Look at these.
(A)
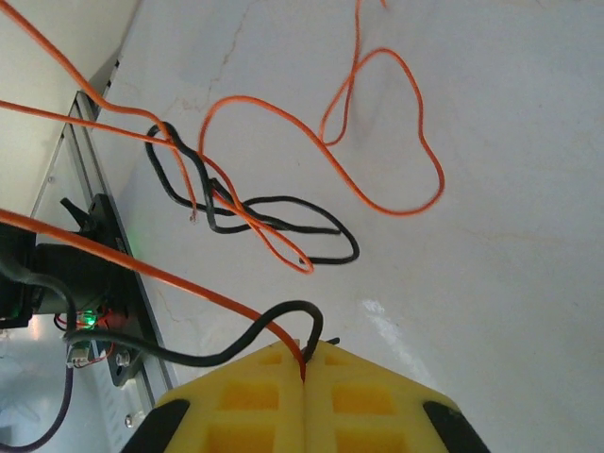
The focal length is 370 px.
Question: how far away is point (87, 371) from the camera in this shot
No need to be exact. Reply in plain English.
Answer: The distance from the camera to point (87, 371) comes out to 39 centimeters.

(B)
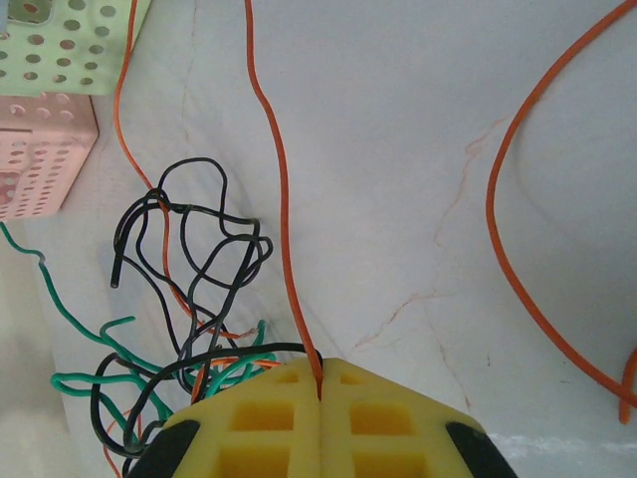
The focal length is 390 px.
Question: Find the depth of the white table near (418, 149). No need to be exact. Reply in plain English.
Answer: From where the picture was taken, the white table near (418, 149) is about 12 centimeters away.

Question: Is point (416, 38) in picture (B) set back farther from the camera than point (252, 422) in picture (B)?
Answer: Yep.

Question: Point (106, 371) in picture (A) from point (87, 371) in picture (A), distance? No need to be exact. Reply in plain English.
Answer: As the crow flies, point (106, 371) in picture (A) to point (87, 371) in picture (A) is 5 centimeters.

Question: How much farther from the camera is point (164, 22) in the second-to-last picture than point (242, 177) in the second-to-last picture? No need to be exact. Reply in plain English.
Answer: Compared with point (242, 177) in the second-to-last picture, point (164, 22) in the second-to-last picture is farther from the lens by 11 centimeters.

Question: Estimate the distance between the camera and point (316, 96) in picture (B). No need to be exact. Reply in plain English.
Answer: The depth of point (316, 96) in picture (B) is 15 centimeters.

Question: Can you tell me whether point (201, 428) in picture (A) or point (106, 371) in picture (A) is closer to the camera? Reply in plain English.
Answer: When point (201, 428) in picture (A) and point (106, 371) in picture (A) are compared by distance to the camera, the closer is point (201, 428) in picture (A).

